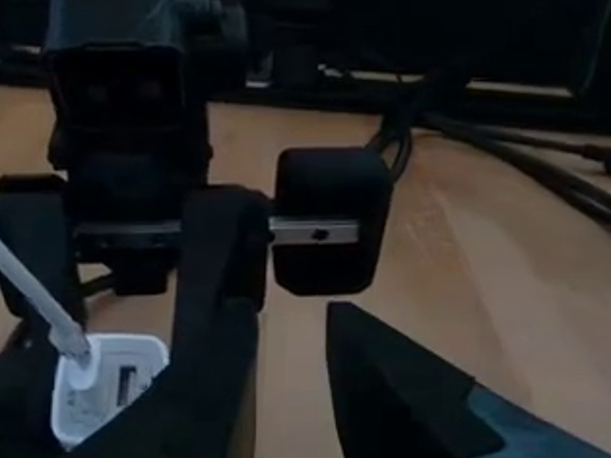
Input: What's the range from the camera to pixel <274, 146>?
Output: 574 mm, roughly.
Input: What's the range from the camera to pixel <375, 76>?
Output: 736 mm, roughly.
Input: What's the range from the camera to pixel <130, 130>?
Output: 232 mm, roughly.
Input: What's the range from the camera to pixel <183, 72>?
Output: 219 mm, roughly.
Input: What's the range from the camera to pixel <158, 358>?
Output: 185 mm, roughly.
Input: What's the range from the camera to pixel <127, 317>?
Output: 330 mm, roughly.
